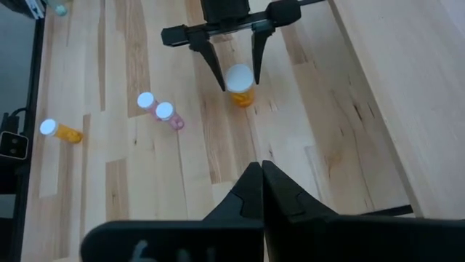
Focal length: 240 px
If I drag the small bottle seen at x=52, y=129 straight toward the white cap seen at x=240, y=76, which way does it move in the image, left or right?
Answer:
right
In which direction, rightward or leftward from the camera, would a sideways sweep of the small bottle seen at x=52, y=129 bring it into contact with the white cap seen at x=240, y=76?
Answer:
rightward
